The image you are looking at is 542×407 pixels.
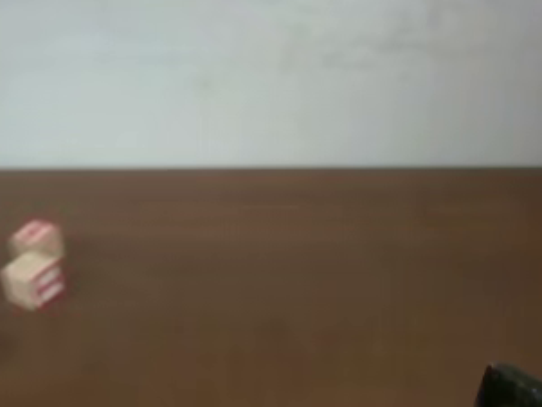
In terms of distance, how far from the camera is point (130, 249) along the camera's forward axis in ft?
1.71

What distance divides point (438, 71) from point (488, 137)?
96 millimetres

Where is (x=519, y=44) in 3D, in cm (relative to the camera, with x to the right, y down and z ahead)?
(24.3, -15.9, 60.8)

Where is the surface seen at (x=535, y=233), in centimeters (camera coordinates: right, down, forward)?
(23.2, 2.5, 55.5)

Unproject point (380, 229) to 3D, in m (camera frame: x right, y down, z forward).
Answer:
(0.098, 0.023, 0.558)

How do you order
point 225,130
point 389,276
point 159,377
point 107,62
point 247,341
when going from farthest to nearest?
point 225,130
point 107,62
point 389,276
point 247,341
point 159,377

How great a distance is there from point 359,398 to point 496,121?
15.13 inches

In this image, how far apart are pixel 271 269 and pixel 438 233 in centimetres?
16.2

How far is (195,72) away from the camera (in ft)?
2.03

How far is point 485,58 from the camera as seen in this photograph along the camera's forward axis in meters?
0.61

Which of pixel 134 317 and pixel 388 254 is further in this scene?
pixel 388 254

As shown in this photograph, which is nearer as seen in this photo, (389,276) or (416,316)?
(416,316)

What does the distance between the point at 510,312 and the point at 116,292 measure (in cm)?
30.0

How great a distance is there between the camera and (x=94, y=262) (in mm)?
503

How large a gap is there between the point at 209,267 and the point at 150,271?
2.00 inches

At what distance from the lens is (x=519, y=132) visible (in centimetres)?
65.4

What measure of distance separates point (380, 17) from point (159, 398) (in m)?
0.42

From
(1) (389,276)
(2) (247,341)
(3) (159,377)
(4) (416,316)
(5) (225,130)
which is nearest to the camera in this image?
(3) (159,377)

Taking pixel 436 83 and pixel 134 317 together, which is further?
pixel 436 83

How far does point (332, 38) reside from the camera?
0.60 meters

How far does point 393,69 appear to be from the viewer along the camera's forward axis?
2.030ft

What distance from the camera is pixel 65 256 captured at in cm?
51.0

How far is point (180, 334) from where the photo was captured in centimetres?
42.7
